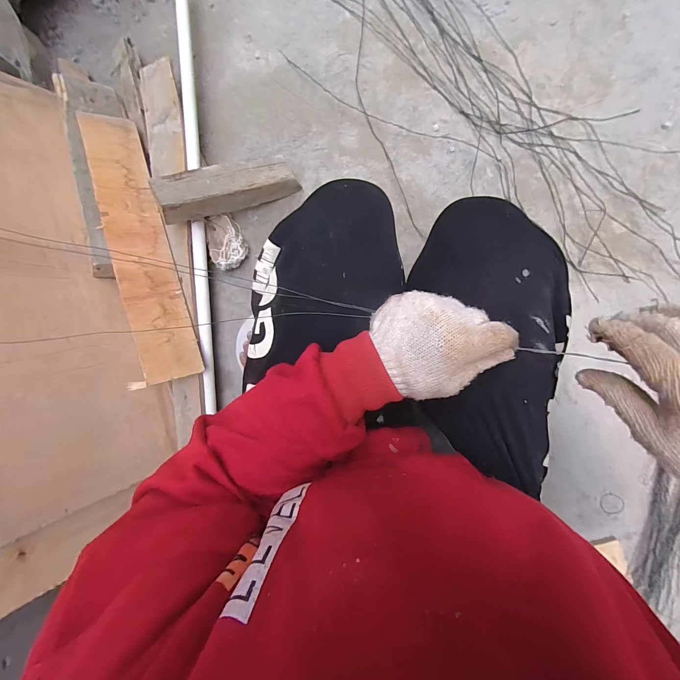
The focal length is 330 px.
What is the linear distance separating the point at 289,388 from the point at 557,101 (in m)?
0.71

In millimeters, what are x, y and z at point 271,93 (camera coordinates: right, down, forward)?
(-130, -466, 624)

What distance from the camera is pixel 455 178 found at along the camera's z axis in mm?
600

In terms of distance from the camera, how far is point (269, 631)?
162 mm

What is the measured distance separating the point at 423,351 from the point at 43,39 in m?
0.93

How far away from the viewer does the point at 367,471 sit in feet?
0.94

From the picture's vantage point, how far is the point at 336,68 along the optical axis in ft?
2.01

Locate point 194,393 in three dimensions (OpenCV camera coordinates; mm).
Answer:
(-246, 91, 558)

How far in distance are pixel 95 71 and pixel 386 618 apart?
95.3 cm

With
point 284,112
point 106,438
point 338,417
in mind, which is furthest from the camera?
point 284,112

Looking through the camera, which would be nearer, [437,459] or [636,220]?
[437,459]

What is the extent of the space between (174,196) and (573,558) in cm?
59.4

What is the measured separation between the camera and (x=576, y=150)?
1.913ft

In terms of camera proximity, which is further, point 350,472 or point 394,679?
point 350,472

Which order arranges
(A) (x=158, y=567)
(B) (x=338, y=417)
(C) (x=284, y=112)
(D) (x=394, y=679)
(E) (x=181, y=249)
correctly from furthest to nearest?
(C) (x=284, y=112) > (E) (x=181, y=249) > (B) (x=338, y=417) > (A) (x=158, y=567) > (D) (x=394, y=679)

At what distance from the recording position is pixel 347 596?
18.2 centimetres

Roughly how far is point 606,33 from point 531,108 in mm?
187

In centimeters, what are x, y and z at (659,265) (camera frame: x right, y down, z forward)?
(56.2, -13.1, 58.1)

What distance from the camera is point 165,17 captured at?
2.135ft

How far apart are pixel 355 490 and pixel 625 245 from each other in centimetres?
65.2

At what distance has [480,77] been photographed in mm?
596

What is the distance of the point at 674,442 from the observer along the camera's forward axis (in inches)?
8.60

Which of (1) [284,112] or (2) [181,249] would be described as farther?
(1) [284,112]
